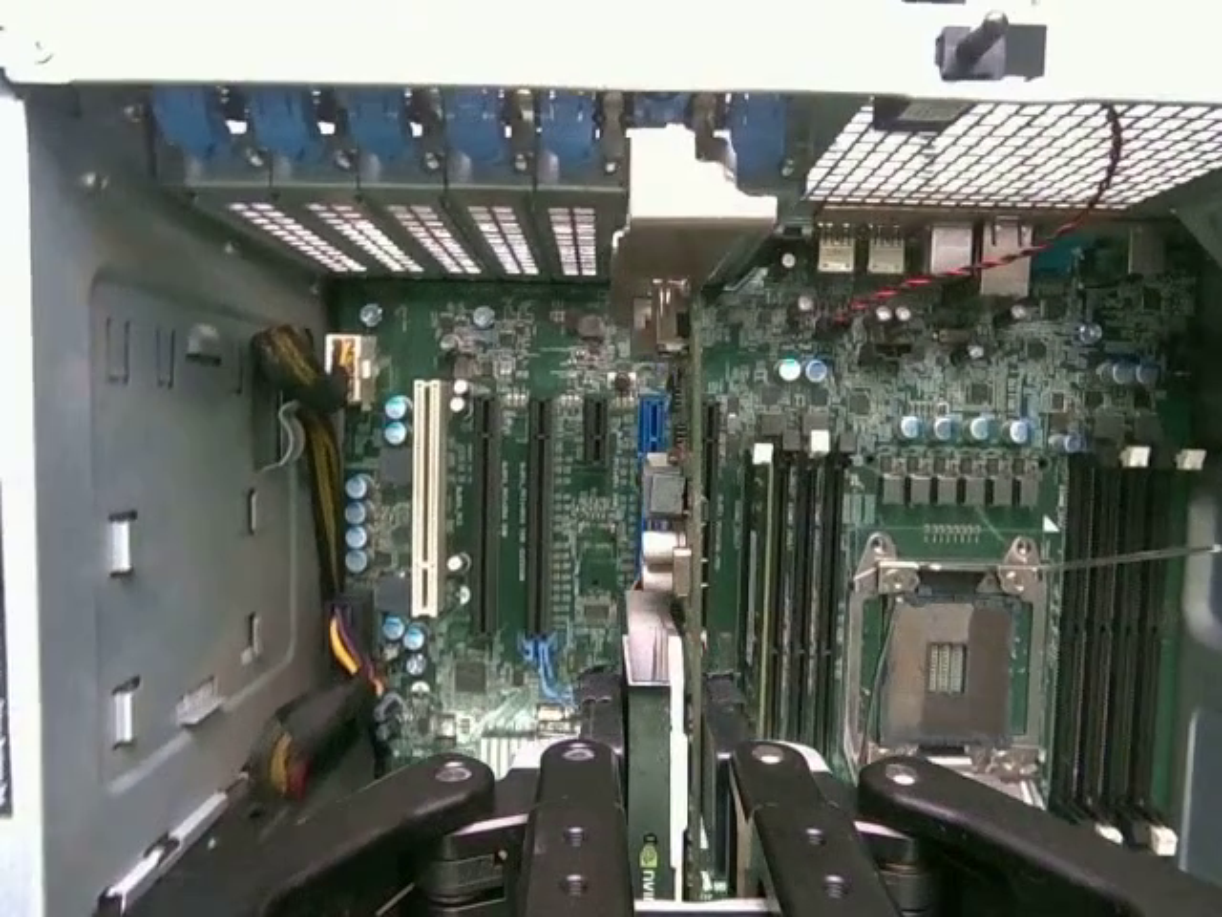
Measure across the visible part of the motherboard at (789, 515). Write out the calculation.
Physical size ≈ 31.8 cm
Edge pixels: (347, 499), (1183, 531)
Size in pixels = sqrt((1183 - 347)^2 + (531 - 499)^2) = 837 px
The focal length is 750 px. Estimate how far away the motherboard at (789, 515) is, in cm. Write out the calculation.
Depth = focal length * physical size / size in pixels = 750 * 31.8 / 837 = 28.5 cm
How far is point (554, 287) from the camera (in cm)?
28.1
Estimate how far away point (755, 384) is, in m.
0.282
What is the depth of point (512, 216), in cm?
19.5
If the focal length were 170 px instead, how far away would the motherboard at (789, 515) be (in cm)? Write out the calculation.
Depth = focal length * physical size / size in pixels = 170 * 31.8 / 837 = 6.5 cm
